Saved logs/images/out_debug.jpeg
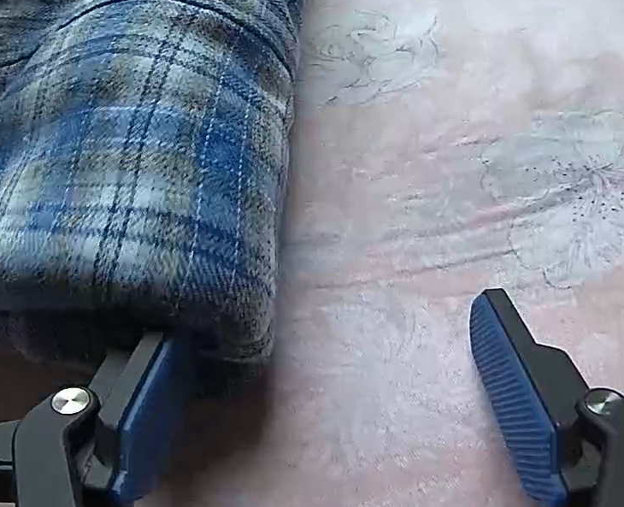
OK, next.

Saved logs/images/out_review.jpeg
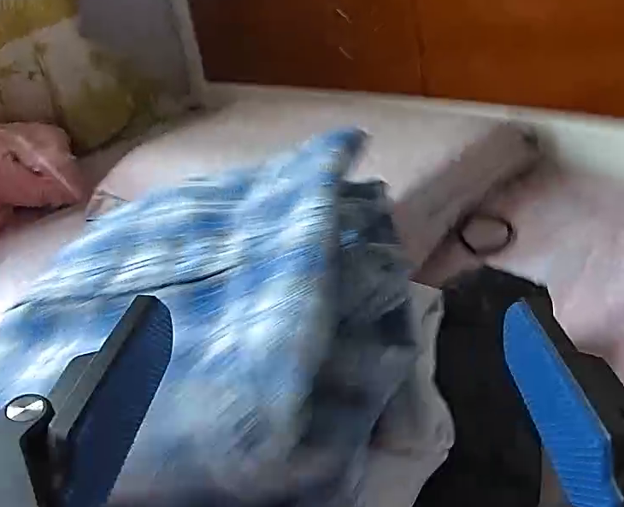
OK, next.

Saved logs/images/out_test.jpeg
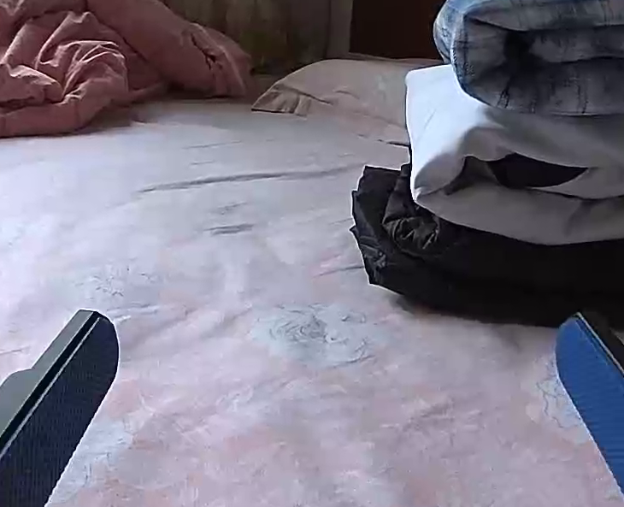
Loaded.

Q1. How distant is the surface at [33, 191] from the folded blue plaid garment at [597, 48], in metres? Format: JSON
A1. {"estimate_m": 0.50}

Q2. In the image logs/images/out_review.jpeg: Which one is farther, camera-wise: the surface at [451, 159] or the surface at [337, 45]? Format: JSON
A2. {"estimate": "surface at [337, 45]"}

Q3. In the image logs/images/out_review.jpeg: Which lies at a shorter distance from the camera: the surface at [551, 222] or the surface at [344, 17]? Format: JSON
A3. {"estimate": "surface at [551, 222]"}

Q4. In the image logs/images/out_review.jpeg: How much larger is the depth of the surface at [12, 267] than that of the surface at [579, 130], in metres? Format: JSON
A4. {"estimate_m": 0.14}

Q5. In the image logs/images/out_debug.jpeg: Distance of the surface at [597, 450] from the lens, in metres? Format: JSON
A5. {"estimate_m": 0.07}

